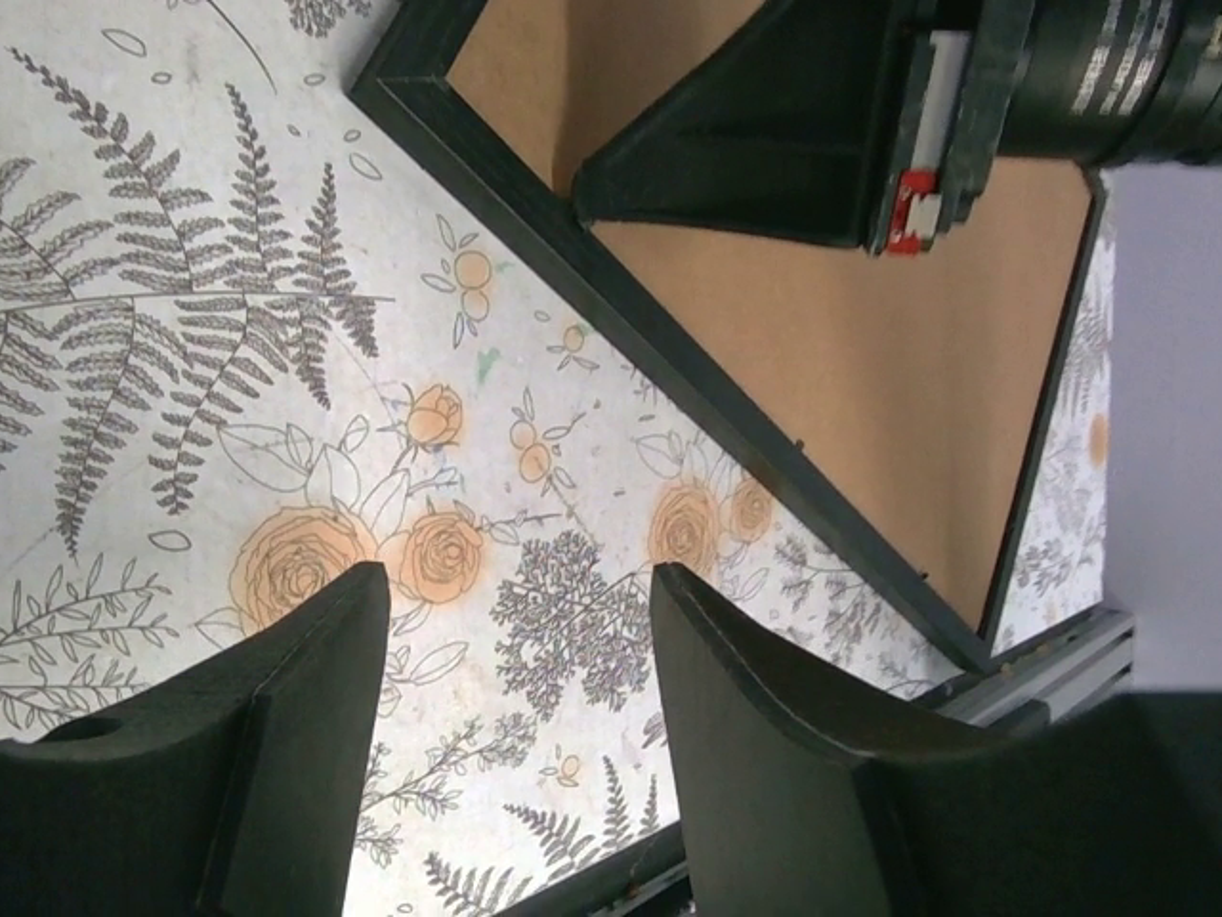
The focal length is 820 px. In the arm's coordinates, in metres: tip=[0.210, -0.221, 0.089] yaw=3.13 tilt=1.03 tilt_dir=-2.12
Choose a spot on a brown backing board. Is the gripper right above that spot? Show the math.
Brown backing board: at (883, 352)
Spot straight below the gripper: (321, 529)
Offset right in the picture ≈ 0.263 m
Offset up in the picture ≈ 0.062 m
Picture right, in the arm's axes = (cos(yaw), sin(yaw)) = (cos(3.13), sin(3.13)) = (-1.000, 0.012)
Picture up, in the arm's axes = (-sin(yaw), cos(yaw)) = (-0.012, -1.000)
Move = offset right × picture right + offset up × picture up = 0.263 × (-1.000, 0.012) + 0.062 × (-0.012, -1.000) = (-0.264, -0.059) m
Target = tip + move = (0.210, -0.221) + (-0.264, -0.059) = (-0.054, -0.280) m
Length of the move = √((-0.264)² + (-0.059)²) = 0.271 m
Lined up (within 0.02 m)? 0.271 ≥ 0.02, so no
